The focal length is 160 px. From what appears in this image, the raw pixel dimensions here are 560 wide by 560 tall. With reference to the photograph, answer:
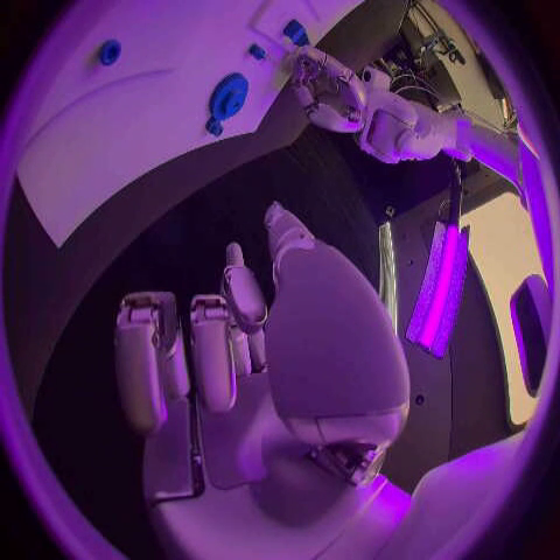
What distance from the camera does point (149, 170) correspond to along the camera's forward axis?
0.494ft

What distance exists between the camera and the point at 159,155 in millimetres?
146

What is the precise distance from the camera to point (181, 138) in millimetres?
158
